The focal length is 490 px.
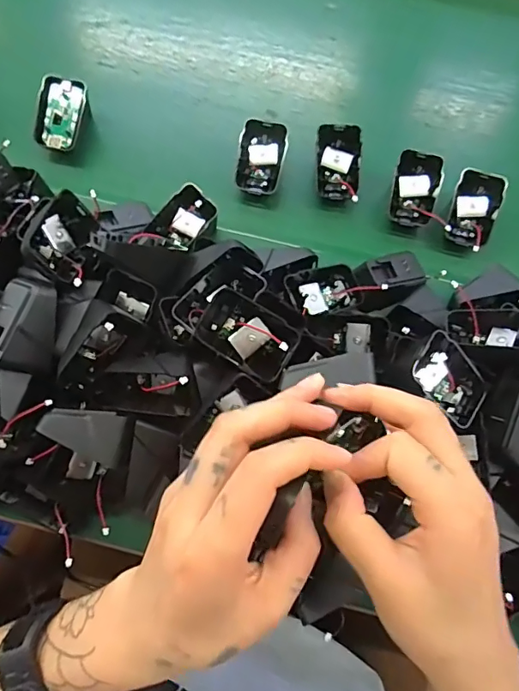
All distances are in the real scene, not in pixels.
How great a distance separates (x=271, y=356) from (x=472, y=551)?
0.597 ft

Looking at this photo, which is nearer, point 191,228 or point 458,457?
point 458,457

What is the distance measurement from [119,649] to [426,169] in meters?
0.46

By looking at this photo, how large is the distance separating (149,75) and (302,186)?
0.21 m

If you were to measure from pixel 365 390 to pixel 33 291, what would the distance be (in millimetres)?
244

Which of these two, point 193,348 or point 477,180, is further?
point 477,180

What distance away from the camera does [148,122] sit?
0.52 meters

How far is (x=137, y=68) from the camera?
53.9 cm

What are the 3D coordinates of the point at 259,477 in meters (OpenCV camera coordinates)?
(0.000, 0.054, 0.199)

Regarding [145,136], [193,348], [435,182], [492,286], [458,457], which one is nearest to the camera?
[458,457]

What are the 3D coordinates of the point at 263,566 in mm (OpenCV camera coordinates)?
(2, 102, 225)

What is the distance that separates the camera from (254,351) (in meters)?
0.36

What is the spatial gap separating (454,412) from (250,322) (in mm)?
168

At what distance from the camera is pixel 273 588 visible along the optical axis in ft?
0.72

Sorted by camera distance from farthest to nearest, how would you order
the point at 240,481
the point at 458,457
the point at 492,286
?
the point at 492,286, the point at 458,457, the point at 240,481

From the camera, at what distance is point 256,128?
471 mm

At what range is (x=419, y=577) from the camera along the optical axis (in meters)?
0.21

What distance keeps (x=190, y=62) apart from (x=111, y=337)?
1.158 feet

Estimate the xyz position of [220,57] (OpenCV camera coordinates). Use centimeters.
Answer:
(-4.4, -32.0, 54.1)

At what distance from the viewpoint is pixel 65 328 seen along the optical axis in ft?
1.20

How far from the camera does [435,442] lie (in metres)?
0.23

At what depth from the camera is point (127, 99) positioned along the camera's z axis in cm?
52.5
